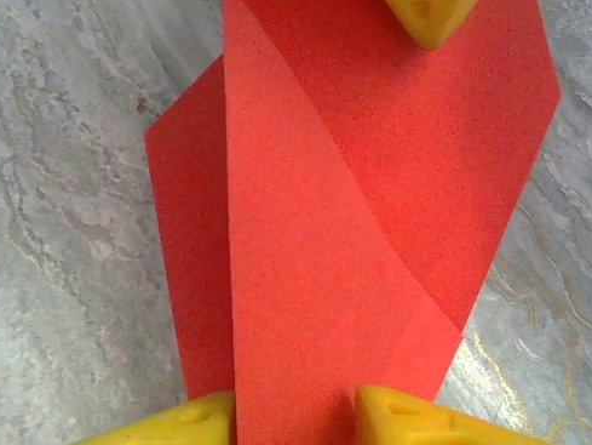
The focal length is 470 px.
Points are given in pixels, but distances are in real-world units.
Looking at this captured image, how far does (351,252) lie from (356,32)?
4.4 cm

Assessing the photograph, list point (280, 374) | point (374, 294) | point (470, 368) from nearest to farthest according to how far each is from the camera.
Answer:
point (280, 374) → point (374, 294) → point (470, 368)

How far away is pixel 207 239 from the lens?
11.0 centimetres

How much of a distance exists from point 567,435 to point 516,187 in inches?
2.71

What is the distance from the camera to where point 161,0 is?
0.465ft

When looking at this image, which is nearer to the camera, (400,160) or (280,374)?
(280,374)

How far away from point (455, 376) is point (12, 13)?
0.496 feet

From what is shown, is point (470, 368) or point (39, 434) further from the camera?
point (470, 368)

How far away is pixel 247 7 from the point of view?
8.3 centimetres

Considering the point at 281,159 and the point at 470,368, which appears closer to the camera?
the point at 281,159

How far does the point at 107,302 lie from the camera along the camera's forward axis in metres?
0.10

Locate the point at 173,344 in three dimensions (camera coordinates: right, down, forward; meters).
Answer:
(-0.027, 0.027, 0.105)

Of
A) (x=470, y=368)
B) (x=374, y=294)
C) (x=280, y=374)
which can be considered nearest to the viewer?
(x=280, y=374)

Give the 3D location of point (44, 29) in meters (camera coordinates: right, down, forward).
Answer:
(-0.068, -0.052, 0.128)

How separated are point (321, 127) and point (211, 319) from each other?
4.8cm

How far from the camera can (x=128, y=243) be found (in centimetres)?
11.2

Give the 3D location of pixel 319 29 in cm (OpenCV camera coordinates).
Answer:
(0.4, -3.7, 9.1)

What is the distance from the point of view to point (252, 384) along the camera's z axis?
0.246ft

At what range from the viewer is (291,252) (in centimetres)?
8.2

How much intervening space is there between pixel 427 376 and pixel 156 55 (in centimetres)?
11.2

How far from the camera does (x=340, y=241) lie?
9.2cm

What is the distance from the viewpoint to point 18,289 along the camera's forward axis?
0.335 feet

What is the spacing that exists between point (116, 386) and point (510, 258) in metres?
0.11
